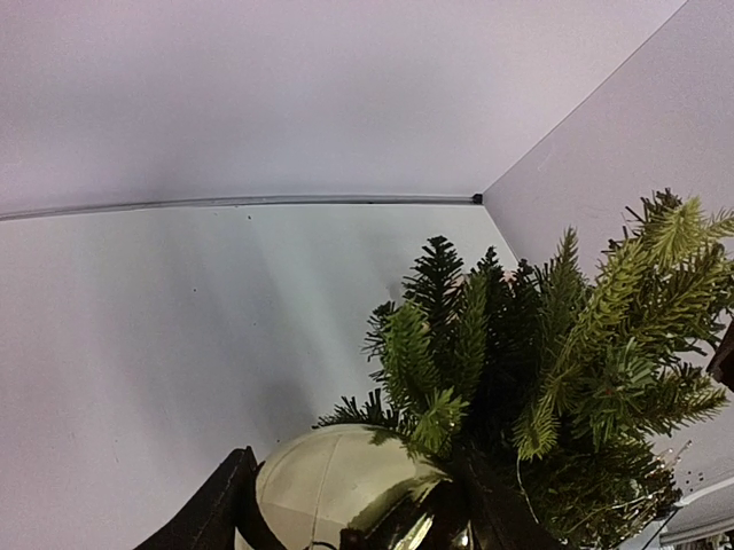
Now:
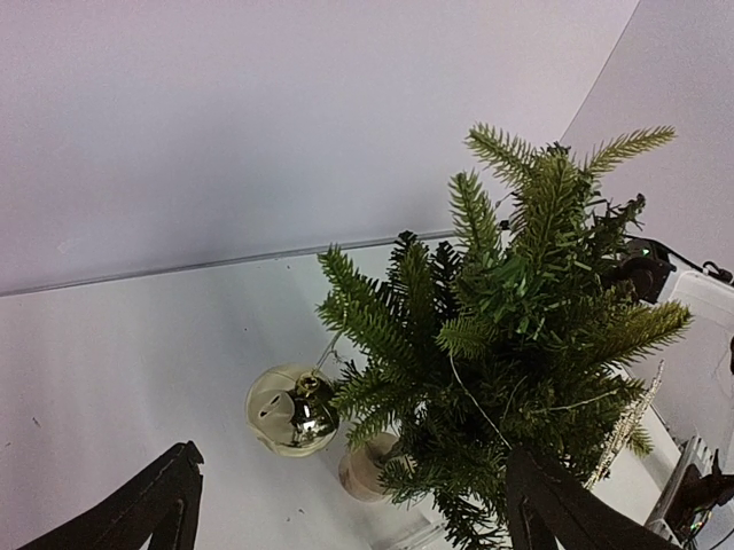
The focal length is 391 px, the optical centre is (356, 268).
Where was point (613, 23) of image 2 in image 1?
[645, 29]
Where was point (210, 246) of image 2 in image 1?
[164, 185]
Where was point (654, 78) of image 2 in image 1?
[671, 95]
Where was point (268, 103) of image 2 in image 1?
[265, 27]
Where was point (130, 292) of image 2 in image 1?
[65, 233]
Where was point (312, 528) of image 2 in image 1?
hidden
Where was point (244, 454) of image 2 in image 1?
[187, 443]
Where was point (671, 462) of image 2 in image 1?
hidden
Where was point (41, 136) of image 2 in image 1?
out of view
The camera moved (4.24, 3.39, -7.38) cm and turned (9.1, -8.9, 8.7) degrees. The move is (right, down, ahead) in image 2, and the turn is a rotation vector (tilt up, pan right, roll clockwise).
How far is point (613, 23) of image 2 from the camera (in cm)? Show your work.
Match in image 1: (645, 29)
Lens distortion: too large to triangulate
Depth by eye ≈ 58.1 cm
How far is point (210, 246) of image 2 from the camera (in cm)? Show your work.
Match in image 1: (164, 185)
Lens distortion: too large to triangulate
Depth by eye ≈ 56.7 cm
